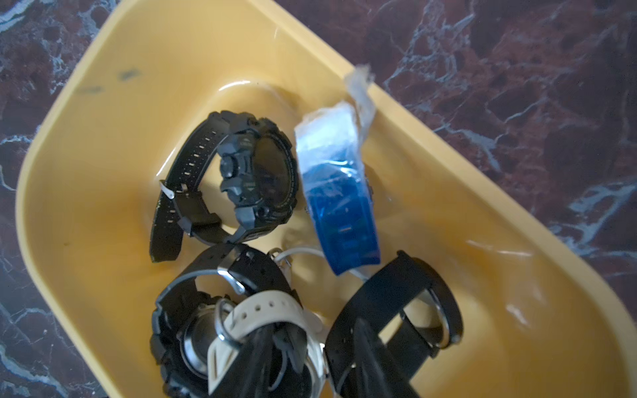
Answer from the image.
**Identify whether the black watch at (253,148) is left or right of the gripper in the image. Reply in plain English.**
It's left for the black watch at (253,148).

**Determine if the end effector, advanced 3 centimetres along its pointing direction, would still be short of the black watch at (253,148).**
yes

